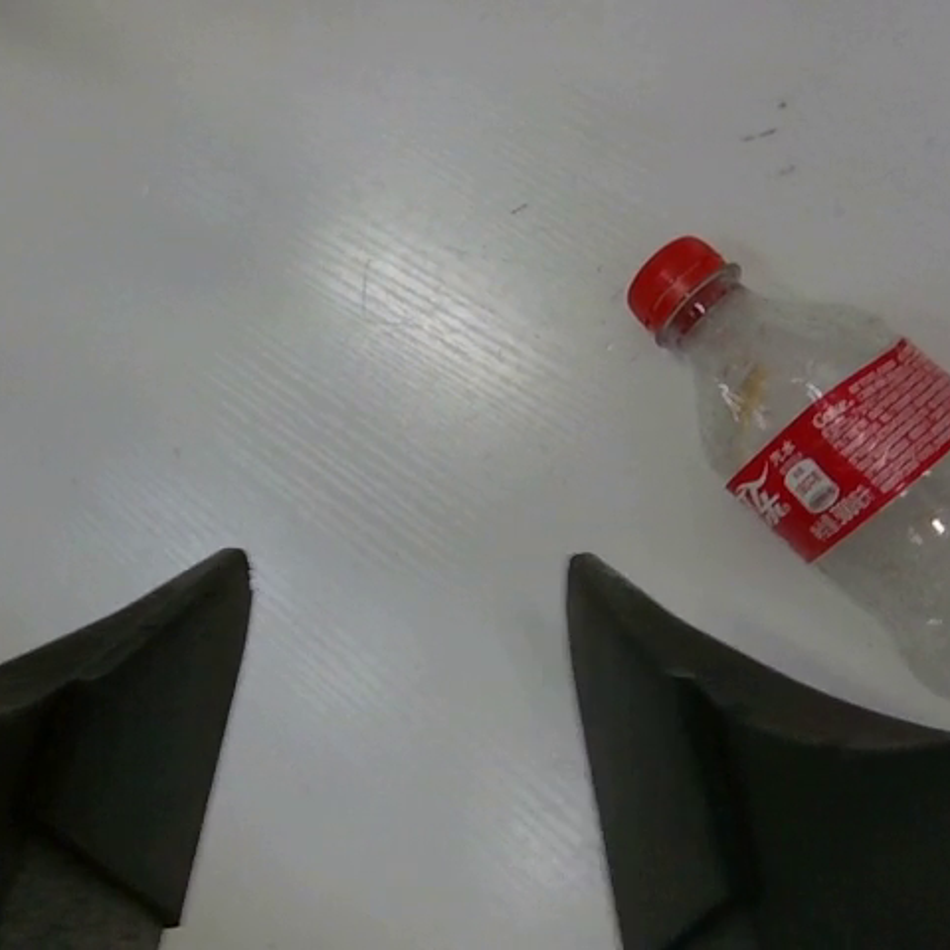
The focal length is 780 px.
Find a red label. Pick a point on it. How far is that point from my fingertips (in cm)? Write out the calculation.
Where the fingertips would meet: at (404, 569), depth ≈ 14.9 cm
Red label: at (850, 454), depth ≈ 19.0 cm
Forward = object depth − fingertip depth = 19.0 − 14.9 = 4.1 cm
Right of the fingertips ≈ 10.8 cm
Down from the fingertips ≈ -2.3 cm
Distance = √(forward² + right² + down²) = √(4.1² + 10.8² + (-2.3)²) = 11.8 cm
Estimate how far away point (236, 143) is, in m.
0.304
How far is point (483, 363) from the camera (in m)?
0.274
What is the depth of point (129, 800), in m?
0.092
